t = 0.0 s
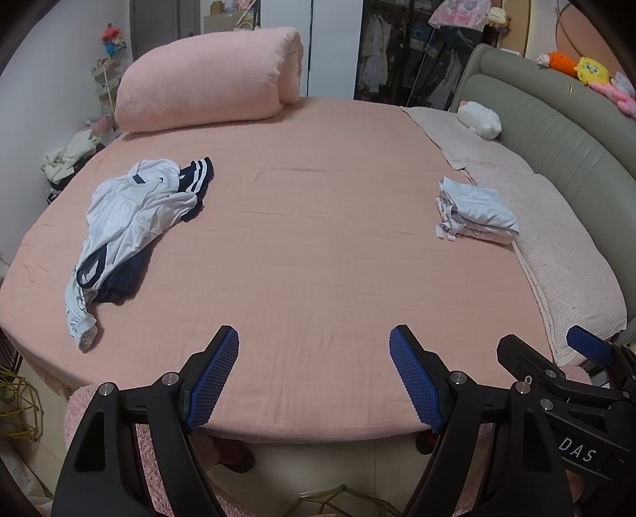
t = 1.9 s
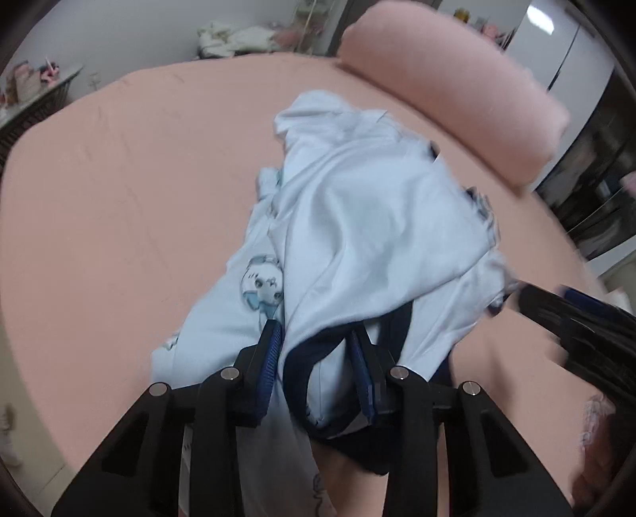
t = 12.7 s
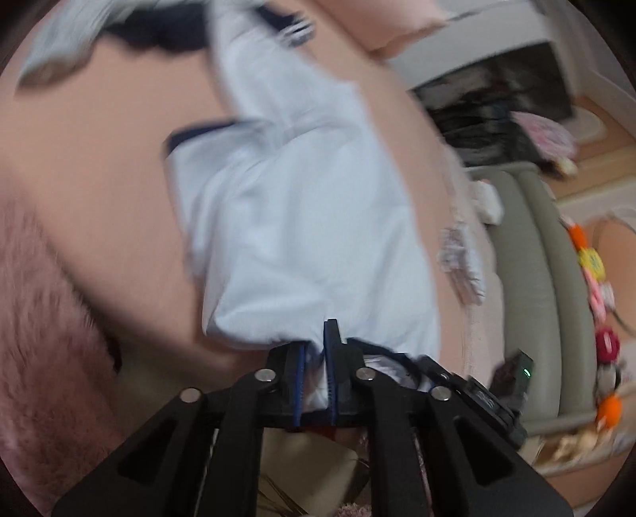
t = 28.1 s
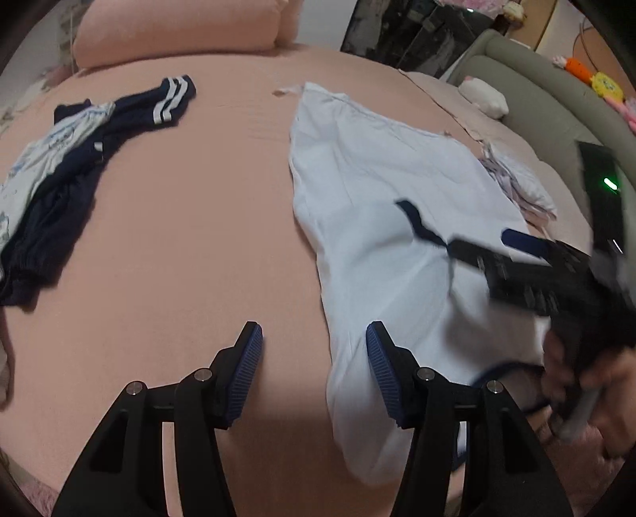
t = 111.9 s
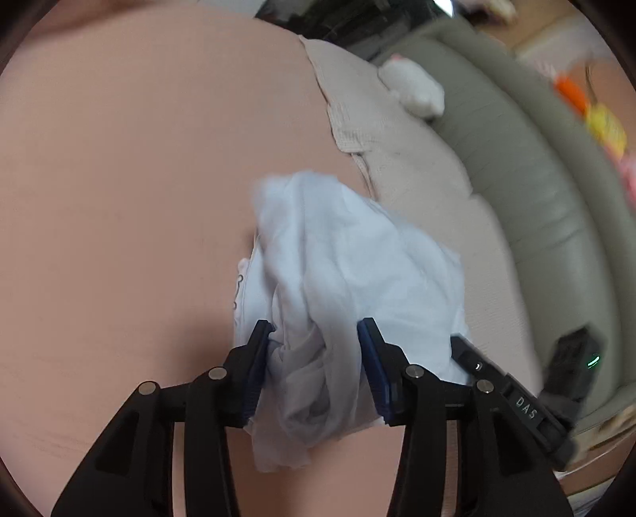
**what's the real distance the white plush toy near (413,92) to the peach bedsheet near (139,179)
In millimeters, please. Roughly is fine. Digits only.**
754

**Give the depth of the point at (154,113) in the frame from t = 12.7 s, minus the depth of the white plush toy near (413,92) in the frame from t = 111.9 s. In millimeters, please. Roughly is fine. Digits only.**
-437

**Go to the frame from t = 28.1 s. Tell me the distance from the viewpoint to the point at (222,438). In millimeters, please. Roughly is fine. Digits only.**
100

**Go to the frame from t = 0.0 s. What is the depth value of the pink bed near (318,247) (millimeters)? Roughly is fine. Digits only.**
411

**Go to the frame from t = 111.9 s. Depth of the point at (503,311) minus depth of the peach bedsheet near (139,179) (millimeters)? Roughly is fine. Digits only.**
199

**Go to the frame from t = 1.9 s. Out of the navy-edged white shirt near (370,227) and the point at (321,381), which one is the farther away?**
navy-edged white shirt near (370,227)

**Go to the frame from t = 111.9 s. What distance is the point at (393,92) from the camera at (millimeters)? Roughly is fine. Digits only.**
623

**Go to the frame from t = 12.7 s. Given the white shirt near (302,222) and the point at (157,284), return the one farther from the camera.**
white shirt near (302,222)

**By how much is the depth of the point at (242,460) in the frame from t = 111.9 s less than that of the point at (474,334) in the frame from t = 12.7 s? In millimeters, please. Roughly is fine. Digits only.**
404

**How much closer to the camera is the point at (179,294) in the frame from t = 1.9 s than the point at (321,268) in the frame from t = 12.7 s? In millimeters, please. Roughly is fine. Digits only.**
49

